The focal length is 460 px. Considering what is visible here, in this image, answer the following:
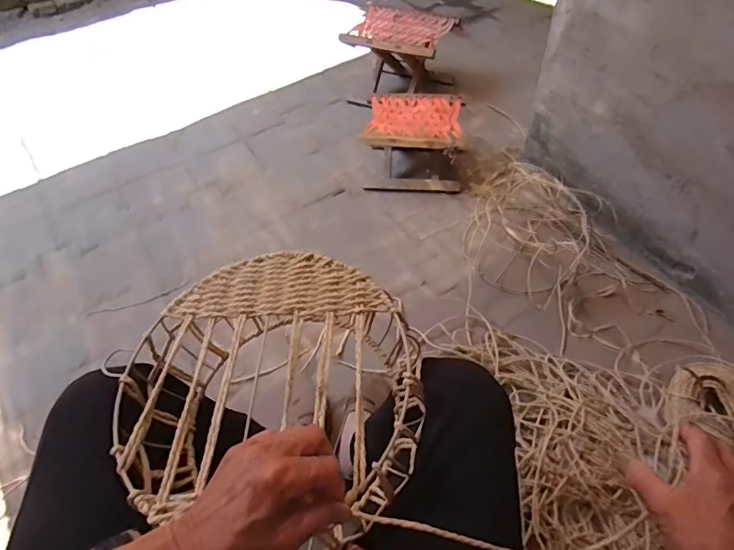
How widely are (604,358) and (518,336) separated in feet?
0.607

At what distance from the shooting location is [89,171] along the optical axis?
143.8cm

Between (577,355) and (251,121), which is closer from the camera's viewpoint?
(577,355)

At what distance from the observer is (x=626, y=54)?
36.45 inches

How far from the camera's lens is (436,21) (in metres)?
1.503

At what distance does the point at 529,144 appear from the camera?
1292 mm

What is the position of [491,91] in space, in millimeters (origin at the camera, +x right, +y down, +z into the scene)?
(507, -744, 1830)

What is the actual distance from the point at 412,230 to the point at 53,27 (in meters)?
2.236

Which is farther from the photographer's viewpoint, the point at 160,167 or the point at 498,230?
the point at 160,167

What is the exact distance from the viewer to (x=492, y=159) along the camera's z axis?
140.7cm

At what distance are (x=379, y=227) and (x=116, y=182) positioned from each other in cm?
81.9

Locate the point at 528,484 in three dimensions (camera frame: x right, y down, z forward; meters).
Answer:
(0.276, 0.356, 0.773)

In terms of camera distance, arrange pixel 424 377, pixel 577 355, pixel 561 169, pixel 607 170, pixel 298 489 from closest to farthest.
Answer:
pixel 298 489
pixel 424 377
pixel 577 355
pixel 607 170
pixel 561 169

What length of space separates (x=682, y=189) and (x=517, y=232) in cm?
36.7

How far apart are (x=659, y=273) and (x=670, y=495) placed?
969 millimetres

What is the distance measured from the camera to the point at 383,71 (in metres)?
1.620

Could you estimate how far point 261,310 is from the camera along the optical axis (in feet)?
1.586

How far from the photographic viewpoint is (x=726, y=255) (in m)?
0.955

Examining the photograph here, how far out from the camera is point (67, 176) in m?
1.451

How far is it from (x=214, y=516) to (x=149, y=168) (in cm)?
136.5

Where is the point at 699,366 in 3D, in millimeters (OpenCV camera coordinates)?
(638, 176, 863)

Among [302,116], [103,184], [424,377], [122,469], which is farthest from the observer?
[302,116]

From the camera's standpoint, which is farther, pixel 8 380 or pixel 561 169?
pixel 561 169
